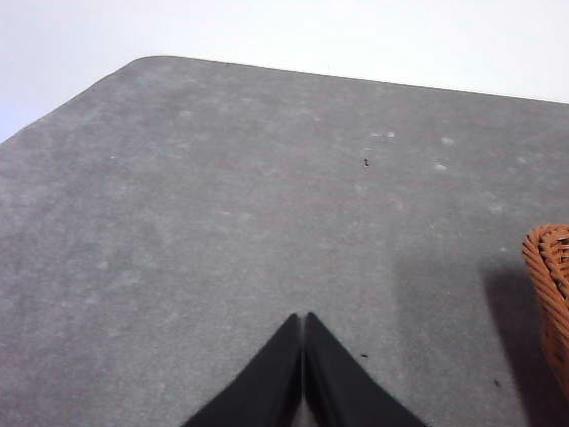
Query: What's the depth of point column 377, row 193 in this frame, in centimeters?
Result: Approx. 42.4 centimeters.
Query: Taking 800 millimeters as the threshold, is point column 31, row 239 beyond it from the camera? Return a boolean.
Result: False
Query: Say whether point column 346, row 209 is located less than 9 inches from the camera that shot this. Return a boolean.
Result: False
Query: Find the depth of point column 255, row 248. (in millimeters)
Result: Approx. 345 millimeters.
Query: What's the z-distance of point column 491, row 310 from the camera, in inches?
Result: Approx. 12.0 inches.
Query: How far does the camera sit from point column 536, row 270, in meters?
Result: Approx. 0.240 meters.
